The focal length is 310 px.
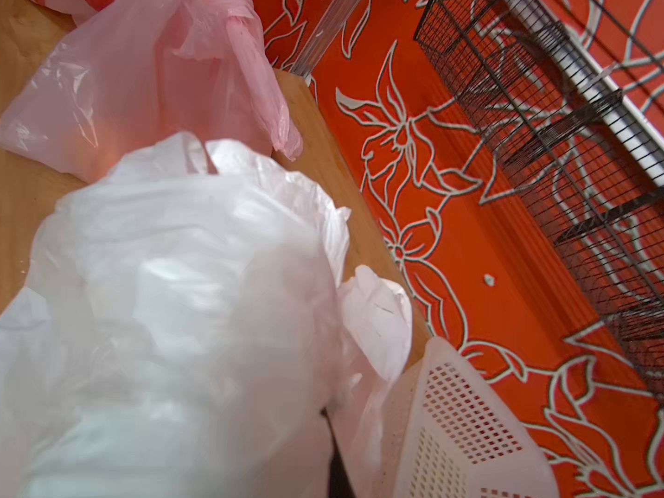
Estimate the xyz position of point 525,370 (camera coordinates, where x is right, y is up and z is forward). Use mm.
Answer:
(326, -191, 576)

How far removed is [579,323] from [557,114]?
0.297 metres

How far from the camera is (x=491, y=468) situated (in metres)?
0.505

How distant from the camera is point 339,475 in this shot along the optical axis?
67 millimetres

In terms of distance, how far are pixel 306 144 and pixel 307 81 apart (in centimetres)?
24.9

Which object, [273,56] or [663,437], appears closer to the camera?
[663,437]

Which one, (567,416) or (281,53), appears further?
(281,53)

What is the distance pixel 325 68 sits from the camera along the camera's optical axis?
75.7 centimetres

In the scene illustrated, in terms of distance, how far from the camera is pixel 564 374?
54.3 centimetres

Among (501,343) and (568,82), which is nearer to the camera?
(568,82)

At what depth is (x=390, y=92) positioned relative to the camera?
2.165 ft

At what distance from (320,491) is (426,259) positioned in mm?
625

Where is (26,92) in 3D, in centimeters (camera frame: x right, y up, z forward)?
(-29.1, 13.8, 26.3)

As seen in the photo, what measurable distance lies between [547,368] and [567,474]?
15.7 cm

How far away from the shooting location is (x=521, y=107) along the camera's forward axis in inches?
20.17

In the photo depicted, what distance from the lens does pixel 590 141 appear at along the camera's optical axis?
0.469 m

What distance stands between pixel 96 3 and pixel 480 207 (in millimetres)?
645

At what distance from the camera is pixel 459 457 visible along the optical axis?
51.6 cm

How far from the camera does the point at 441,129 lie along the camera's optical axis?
1.986 ft

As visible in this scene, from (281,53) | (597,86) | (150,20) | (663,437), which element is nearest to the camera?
(150,20)

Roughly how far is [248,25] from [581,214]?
510mm

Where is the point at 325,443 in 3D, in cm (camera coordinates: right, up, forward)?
(-0.2, -4.2, 7.5)

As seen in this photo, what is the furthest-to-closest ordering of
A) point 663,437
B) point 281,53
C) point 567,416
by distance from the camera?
point 281,53
point 567,416
point 663,437
